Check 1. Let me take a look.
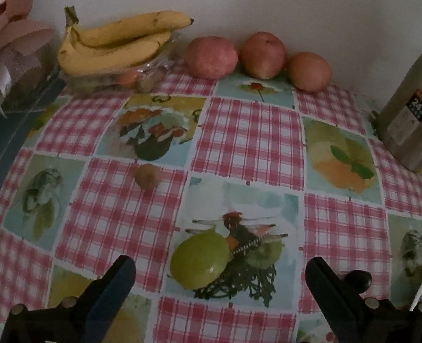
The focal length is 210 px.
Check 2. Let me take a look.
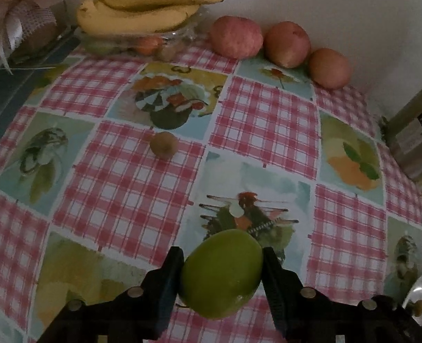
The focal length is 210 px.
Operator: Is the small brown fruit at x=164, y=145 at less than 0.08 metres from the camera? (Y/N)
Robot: N
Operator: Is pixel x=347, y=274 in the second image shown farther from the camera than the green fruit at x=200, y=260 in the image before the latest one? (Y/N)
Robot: Y
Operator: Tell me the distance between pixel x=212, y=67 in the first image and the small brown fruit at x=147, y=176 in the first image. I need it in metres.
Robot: 0.186 metres
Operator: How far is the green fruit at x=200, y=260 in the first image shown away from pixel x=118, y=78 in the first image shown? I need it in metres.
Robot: 0.278 metres
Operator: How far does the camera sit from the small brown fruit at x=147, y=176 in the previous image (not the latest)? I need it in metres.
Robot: 0.196 metres
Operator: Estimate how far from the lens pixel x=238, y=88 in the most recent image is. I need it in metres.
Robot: 0.257 metres
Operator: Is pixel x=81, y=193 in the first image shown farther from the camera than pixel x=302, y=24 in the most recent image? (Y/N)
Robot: N
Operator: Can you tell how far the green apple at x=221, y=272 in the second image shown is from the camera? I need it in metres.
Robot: 0.084 metres
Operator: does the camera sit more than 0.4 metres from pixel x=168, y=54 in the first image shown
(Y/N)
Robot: N
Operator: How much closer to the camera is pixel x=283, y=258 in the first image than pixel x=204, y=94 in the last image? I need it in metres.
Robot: 0.070 metres
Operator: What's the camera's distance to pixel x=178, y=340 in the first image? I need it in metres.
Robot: 0.136 metres
